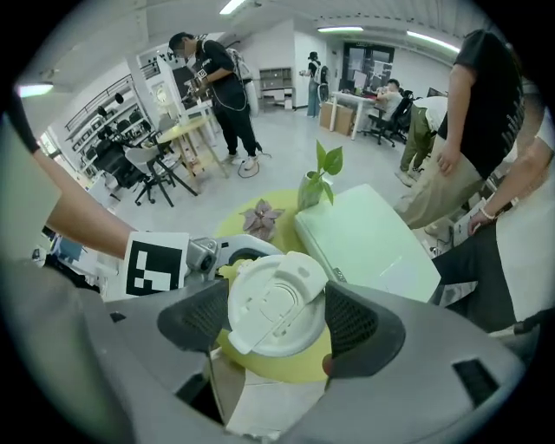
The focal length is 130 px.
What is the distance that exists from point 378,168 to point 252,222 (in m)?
2.079

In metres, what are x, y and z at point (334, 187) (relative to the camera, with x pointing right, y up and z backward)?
(0.633, 0.338, -1.381)

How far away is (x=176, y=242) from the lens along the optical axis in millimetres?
116

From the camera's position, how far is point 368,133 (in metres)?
2.149

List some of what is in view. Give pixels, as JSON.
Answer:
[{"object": "white lid", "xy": [276, 304]}]

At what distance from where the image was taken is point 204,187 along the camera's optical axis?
1541 mm

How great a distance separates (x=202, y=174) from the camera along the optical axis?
1.701m

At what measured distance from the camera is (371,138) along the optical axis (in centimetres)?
211.2

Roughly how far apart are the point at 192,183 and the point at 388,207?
2008mm

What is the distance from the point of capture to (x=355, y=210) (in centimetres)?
29.6

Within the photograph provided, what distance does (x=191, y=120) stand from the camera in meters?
1.067

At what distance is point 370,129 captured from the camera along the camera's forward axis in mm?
2173

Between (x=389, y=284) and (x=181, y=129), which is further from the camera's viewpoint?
(x=181, y=129)

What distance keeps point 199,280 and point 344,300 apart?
0.147 metres

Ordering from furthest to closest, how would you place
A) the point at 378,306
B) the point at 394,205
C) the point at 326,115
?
1. the point at 326,115
2. the point at 394,205
3. the point at 378,306

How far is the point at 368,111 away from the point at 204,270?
3.087 m

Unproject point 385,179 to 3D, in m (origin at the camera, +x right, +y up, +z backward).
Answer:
(1.423, 0.501, -1.406)

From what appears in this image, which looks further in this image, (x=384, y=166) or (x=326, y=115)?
(x=326, y=115)
